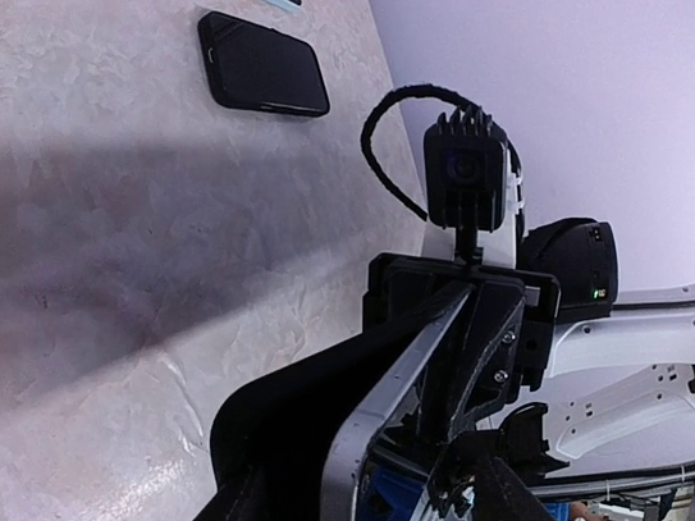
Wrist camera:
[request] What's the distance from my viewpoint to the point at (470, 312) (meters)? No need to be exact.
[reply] around 0.19 meters
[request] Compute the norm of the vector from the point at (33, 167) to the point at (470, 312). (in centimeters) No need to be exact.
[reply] around 21 centimeters
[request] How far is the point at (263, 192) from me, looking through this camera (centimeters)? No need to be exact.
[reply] around 32 centimeters
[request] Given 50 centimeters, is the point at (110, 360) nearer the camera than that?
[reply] yes
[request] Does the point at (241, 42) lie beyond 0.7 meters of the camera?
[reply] no
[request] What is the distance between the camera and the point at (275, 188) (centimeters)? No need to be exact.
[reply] around 33 centimeters
